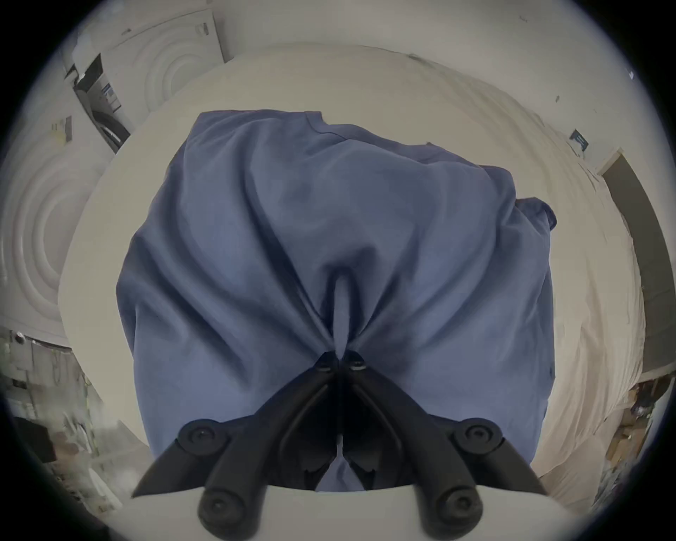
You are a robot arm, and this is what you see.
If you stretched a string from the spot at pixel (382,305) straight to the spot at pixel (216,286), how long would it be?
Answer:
Somewhere around 0.12 m.
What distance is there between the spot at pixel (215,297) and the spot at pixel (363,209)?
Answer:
Somewhere around 0.12 m.
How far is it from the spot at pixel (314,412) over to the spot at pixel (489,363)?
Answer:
Close to 0.13 m.
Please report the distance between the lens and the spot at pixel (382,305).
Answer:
Close to 0.13 m.
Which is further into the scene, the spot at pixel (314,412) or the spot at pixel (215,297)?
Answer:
The spot at pixel (215,297), by depth.
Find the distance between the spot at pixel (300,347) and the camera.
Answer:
Around 0.12 m.
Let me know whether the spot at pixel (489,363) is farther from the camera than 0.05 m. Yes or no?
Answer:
Yes.
